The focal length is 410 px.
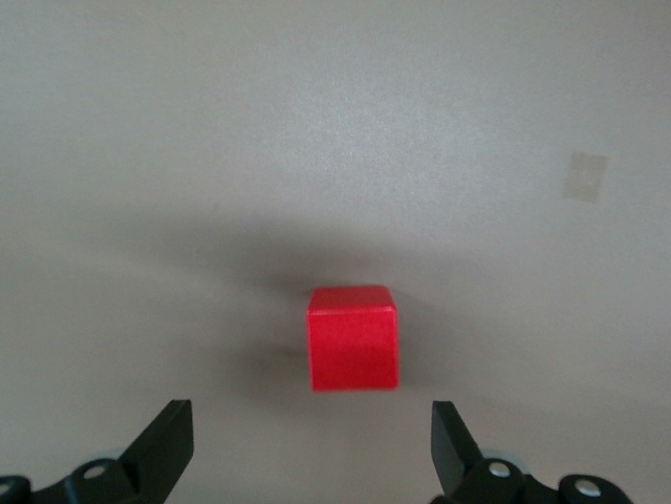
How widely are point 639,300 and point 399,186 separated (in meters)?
0.18

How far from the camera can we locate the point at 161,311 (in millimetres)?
269

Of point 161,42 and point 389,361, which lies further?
point 161,42

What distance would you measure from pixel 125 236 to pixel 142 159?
2.01 inches

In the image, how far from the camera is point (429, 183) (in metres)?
0.26

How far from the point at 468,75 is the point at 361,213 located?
0.11m

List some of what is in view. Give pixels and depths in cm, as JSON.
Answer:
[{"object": "red block", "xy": [354, 338], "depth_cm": 22.1}]

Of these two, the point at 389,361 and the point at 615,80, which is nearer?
the point at 389,361

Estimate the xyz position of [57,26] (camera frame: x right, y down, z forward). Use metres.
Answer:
(-0.170, -0.138, 0.243)

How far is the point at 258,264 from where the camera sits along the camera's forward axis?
26.4 centimetres

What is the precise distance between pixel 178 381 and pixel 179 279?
71 mm

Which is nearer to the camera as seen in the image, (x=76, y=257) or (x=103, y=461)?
(x=103, y=461)

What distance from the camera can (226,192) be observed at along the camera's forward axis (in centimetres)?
25.7

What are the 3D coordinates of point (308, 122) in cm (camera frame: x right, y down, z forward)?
(-1.8, -8.3, 25.0)

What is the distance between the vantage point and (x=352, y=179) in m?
0.26

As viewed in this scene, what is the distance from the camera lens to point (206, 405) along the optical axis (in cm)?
27.8

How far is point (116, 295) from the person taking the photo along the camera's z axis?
268 millimetres

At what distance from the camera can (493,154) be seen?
0.826ft
